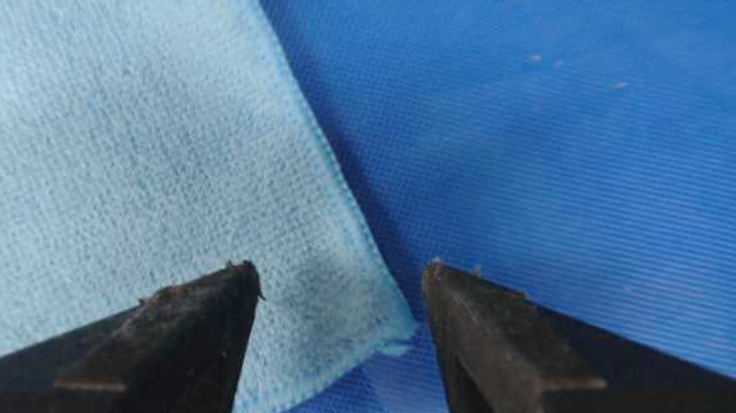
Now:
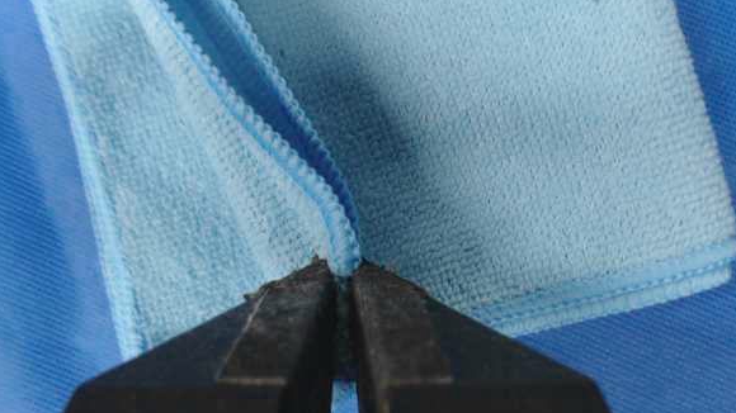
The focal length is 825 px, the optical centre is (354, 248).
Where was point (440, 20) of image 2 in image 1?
out of view
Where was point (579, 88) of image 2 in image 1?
out of view
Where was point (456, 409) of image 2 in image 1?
on the gripper
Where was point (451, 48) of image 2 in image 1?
out of view
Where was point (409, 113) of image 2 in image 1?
out of view
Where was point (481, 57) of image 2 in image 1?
out of view
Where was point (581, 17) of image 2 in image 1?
out of view
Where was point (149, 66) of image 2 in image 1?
out of view
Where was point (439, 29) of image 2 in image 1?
out of view
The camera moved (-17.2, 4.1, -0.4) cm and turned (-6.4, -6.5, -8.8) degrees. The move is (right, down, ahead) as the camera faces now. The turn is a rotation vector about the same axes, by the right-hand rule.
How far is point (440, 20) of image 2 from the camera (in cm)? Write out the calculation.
In image 1: out of view, so can't triangulate
Depth by eye ≈ 18.3 cm
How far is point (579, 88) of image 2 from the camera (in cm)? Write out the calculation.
In image 1: out of view, so can't triangulate
Depth by eye ≈ 18.1 cm
